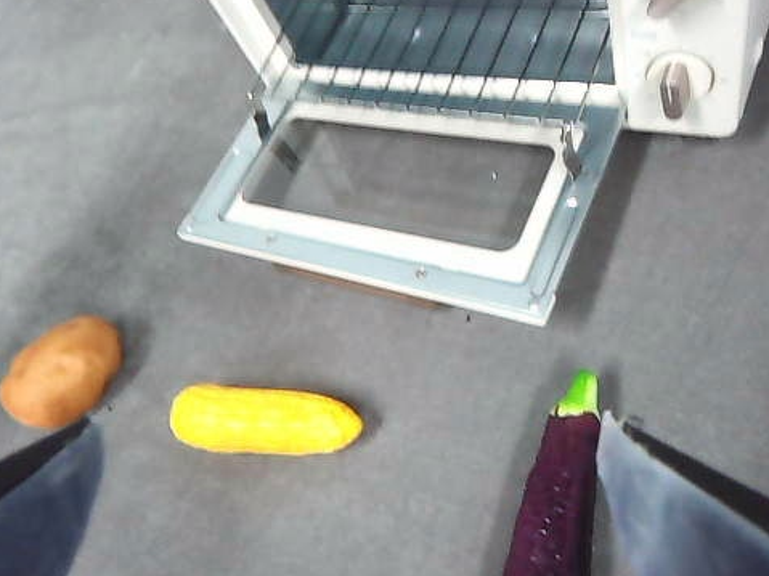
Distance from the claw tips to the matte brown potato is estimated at 439 mm.
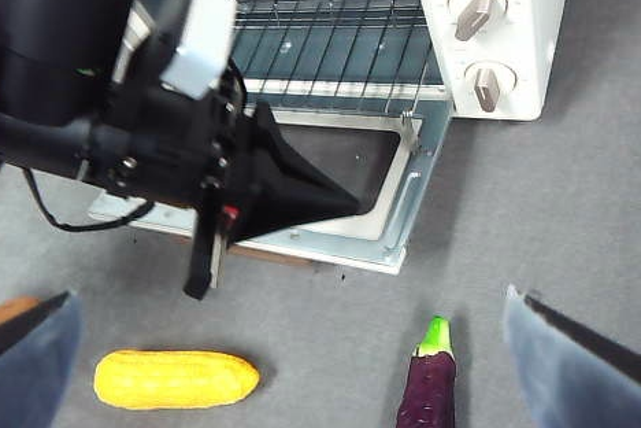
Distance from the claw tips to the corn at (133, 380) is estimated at 368 mm.
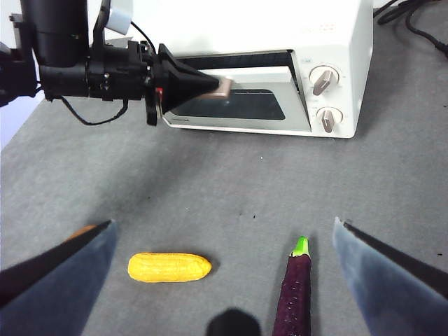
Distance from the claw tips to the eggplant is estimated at 290 mm.
